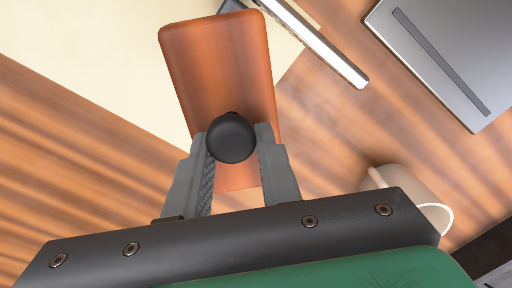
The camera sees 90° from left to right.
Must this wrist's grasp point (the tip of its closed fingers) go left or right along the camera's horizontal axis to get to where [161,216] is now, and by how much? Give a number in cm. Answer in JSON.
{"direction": "left", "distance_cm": 2.3}

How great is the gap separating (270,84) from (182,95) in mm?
53

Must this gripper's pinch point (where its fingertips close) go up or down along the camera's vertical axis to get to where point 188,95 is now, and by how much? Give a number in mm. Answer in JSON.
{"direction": "up", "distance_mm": 27}

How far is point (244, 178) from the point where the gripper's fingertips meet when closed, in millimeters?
36

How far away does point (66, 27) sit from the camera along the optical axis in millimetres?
279

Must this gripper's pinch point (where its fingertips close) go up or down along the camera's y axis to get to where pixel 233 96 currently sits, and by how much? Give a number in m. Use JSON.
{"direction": "up", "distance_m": 0.026}

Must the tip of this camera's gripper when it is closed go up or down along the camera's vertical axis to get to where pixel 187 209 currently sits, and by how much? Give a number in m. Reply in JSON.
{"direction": "down", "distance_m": 0.028}

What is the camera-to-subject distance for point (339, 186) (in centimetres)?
42.9

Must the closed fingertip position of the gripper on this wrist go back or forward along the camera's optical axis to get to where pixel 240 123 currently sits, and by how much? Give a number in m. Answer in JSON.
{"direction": "back", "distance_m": 0.032}

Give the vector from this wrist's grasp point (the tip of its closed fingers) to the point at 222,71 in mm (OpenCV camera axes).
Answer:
(-6, -39, -18)

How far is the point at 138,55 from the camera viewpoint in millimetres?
299

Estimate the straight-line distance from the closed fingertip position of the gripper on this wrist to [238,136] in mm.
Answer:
31

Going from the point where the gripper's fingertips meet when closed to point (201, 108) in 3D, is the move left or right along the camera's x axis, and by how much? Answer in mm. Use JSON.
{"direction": "left", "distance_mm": 20}

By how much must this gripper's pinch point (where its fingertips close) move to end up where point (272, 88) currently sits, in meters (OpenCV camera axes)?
(0.024, -0.032, -0.008)

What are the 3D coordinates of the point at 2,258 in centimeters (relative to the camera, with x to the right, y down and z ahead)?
(-45.6, 20.6, 45.8)

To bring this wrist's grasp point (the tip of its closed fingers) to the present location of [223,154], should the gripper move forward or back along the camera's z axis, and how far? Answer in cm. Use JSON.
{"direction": "back", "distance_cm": 2.5}

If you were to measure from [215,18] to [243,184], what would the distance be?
11.1 cm

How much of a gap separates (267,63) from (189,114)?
0.057 meters

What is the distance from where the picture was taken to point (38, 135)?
1.127 feet

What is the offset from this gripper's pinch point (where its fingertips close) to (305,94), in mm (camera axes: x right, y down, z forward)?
(80, -64, 177)
